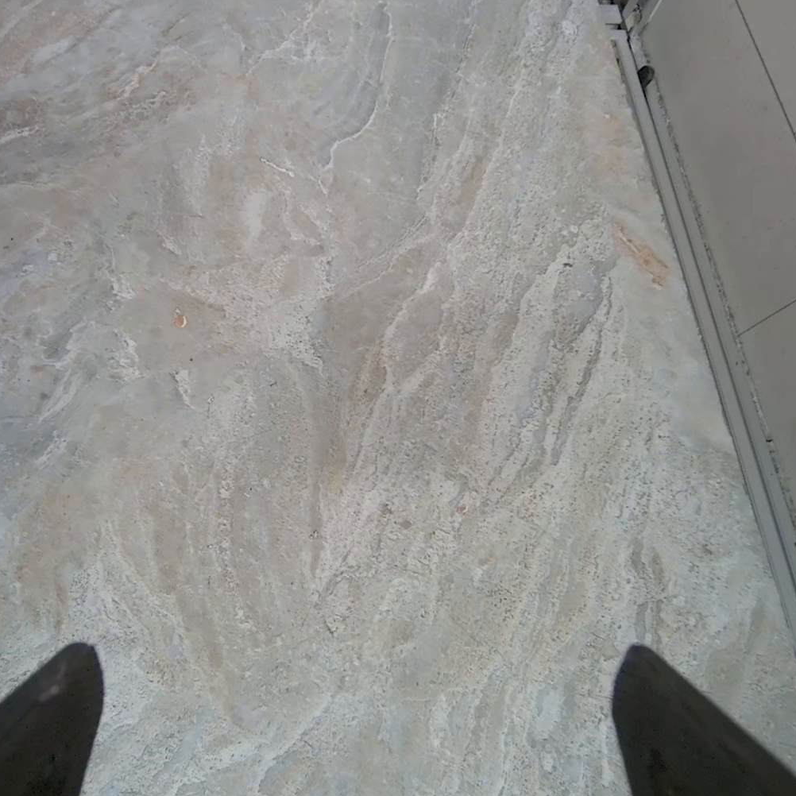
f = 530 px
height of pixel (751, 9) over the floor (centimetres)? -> It's 5.7 cm up.
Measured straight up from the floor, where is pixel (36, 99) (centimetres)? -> It's 0.0 cm up.
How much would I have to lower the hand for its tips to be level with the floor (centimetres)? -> The tips are 20.2 cm up.
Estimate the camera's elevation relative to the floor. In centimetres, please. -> It's 31.0 cm up.
